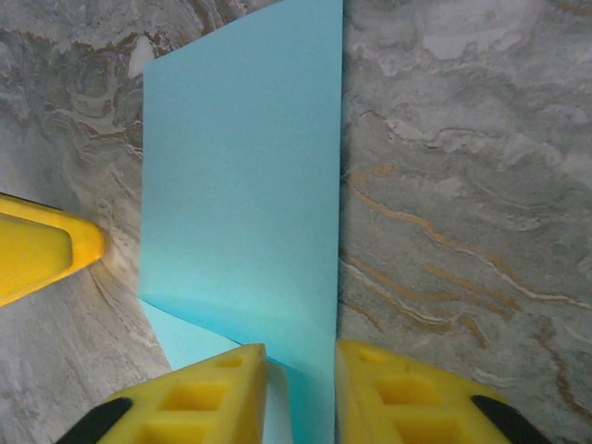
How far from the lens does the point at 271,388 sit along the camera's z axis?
0.113 m

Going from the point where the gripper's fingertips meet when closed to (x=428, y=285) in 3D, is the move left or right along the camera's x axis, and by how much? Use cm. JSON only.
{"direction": "right", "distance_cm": 3.2}

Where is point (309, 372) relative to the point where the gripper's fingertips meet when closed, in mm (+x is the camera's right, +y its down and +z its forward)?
(3, 9, 13)

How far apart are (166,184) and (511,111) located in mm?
121

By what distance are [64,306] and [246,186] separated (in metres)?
0.156

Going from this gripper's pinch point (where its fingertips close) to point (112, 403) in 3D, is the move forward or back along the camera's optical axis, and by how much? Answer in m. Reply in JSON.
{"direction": "back", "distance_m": 0.030}

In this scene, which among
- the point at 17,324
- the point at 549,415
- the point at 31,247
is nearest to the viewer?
the point at 549,415

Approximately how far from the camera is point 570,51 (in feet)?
0.239

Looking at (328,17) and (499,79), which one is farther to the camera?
(328,17)

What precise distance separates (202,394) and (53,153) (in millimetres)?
198

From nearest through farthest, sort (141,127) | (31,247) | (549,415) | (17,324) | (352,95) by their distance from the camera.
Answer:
1. (549,415)
2. (352,95)
3. (31,247)
4. (141,127)
5. (17,324)

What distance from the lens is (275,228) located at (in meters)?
0.114

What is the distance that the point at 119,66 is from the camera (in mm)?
167

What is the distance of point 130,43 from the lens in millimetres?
161

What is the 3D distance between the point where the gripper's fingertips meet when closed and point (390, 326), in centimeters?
2.5

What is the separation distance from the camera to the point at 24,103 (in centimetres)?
23.0

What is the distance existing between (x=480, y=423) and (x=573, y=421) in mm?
35

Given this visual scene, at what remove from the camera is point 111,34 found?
170 millimetres

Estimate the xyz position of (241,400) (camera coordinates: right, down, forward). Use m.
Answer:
(-0.010, 0.032, 0.063)

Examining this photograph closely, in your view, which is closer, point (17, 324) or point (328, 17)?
point (328, 17)

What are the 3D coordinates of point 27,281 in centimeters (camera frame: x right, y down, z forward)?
(-9.2, 2.0, 12.2)

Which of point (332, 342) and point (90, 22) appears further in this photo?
point (90, 22)

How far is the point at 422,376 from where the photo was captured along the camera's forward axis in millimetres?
71

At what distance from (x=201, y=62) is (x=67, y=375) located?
0.189 m

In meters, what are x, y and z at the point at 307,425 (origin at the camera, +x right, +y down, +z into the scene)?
(0.003, 0.060, 0.107)

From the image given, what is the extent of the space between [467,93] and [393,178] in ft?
0.085

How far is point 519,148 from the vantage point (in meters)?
0.078
